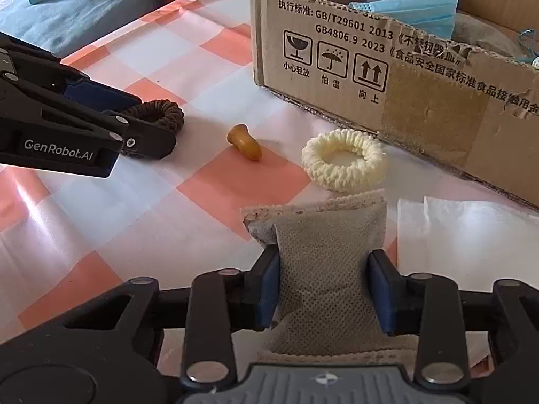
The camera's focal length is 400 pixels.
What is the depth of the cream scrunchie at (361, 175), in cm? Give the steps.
Real span ≈ 4.5 cm
Edge pixels: (302, 160), (385, 160)
Apparent span = 385 - 302 = 83 px
Distance = focal length · real span / apparent span = 400 · 4.5 / 83 = 21.7 cm
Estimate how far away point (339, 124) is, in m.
0.254
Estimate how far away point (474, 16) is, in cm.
39.0
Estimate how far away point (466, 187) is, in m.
0.223
